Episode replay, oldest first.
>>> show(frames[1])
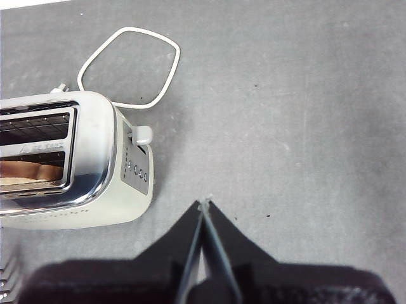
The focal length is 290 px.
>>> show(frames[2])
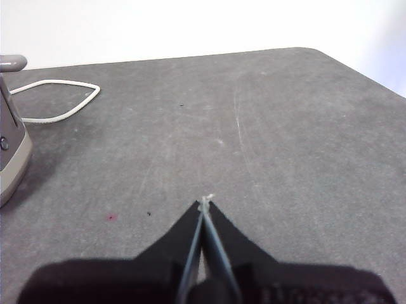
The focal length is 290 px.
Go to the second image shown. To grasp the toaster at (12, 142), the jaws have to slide left.
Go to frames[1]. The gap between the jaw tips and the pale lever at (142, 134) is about 10.7 inches.
